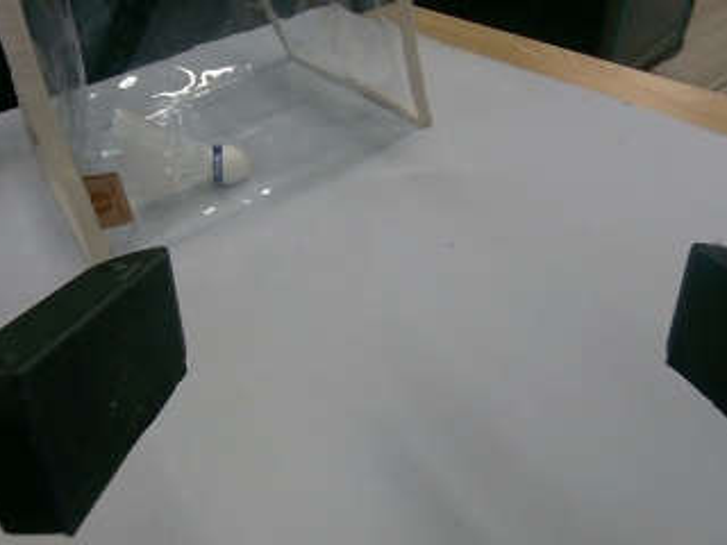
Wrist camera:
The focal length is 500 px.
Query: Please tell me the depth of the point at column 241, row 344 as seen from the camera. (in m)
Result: 0.248 m
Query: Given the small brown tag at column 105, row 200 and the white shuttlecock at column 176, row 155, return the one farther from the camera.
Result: the white shuttlecock
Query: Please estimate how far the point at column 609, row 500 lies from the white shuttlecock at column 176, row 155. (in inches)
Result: 12.0 in
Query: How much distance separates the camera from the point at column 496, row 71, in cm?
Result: 42.2 cm
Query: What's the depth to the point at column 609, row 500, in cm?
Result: 17.3 cm
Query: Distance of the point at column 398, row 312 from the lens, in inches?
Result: 9.8 in
